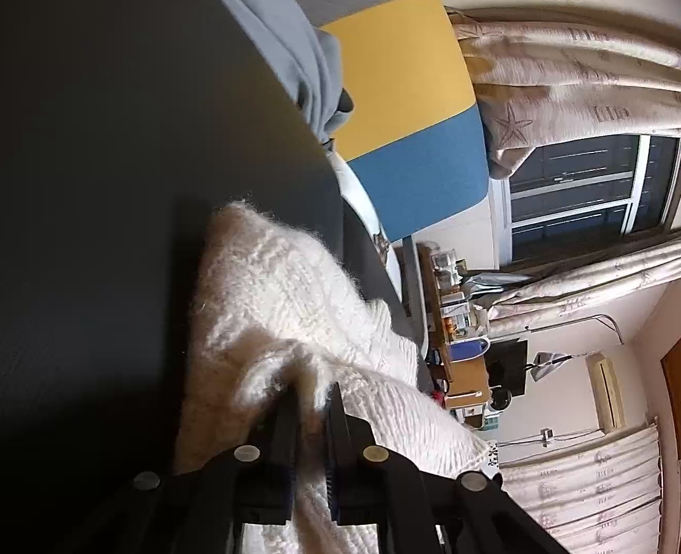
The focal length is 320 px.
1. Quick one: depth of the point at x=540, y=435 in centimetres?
244.2 cm
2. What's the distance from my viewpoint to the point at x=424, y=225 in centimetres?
106.7 cm
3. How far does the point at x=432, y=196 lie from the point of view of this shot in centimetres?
97.8 cm
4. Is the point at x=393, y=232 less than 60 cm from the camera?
no
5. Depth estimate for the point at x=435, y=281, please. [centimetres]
140.4 cm
